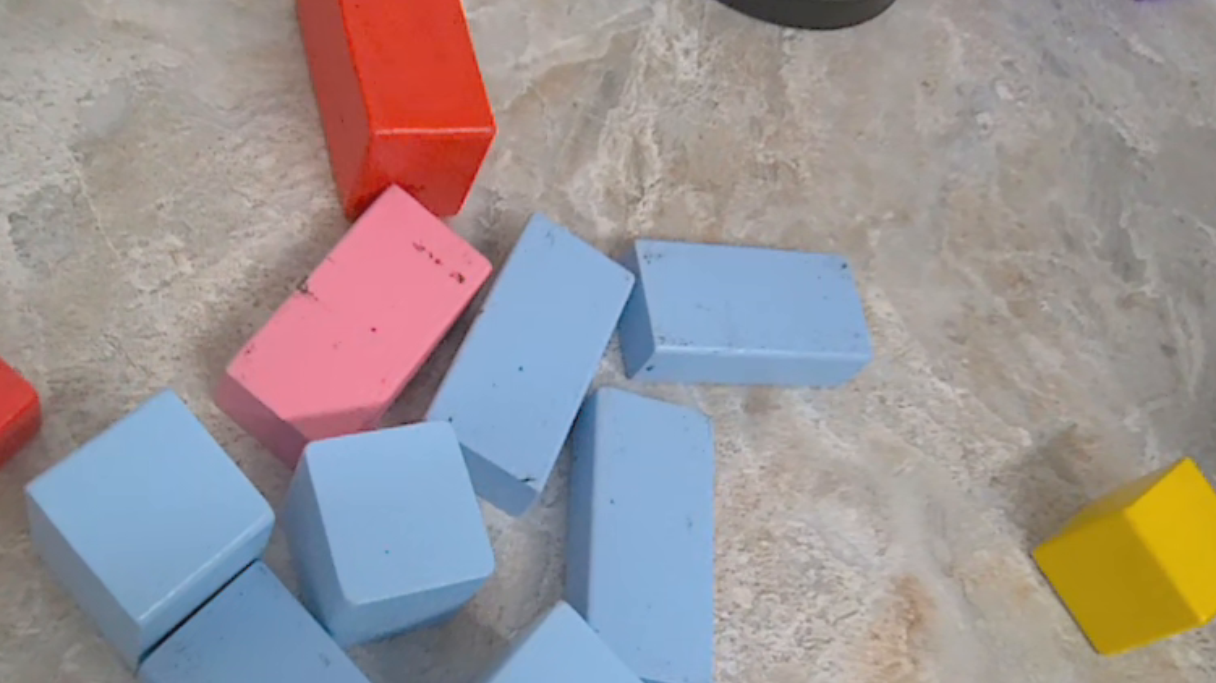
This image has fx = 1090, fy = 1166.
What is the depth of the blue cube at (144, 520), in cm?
17.1
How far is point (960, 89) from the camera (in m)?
0.320
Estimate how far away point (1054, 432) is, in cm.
28.4
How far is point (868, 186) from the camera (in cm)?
29.4
